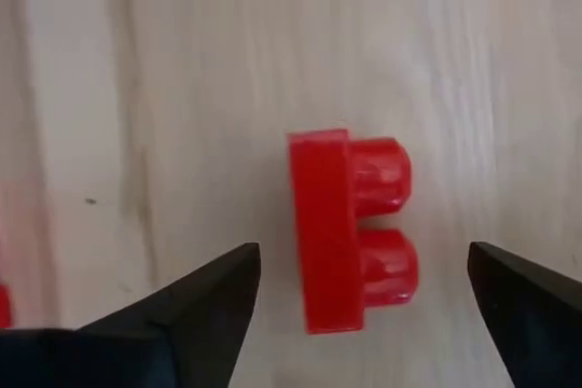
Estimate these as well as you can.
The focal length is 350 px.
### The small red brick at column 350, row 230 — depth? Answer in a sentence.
The range from the camera to the small red brick at column 350, row 230 is 10.5cm.

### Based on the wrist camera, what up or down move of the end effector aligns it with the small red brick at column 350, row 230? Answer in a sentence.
In the eye-in-hand camera, the up/down gap between the gripper's aim and the small red brick at column 350, row 230 is 0.9cm up.

